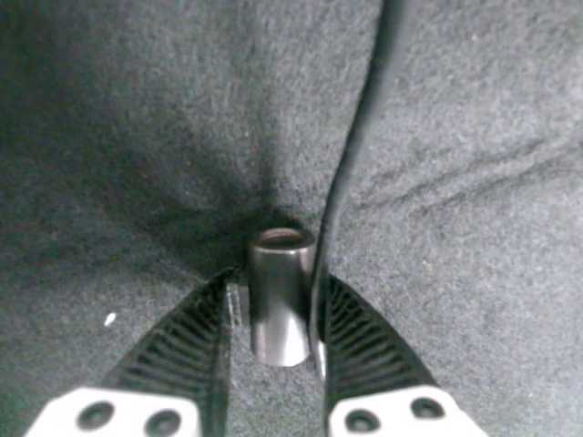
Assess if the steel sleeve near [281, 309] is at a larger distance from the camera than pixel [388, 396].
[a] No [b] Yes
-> b
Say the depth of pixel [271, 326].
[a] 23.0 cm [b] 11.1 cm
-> b
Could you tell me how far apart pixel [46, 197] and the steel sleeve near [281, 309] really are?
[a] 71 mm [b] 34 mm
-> a
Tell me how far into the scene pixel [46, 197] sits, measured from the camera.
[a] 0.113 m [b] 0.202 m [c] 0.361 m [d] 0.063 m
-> a
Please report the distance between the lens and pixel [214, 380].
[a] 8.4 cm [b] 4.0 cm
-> a
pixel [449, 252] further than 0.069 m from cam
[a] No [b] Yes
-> b
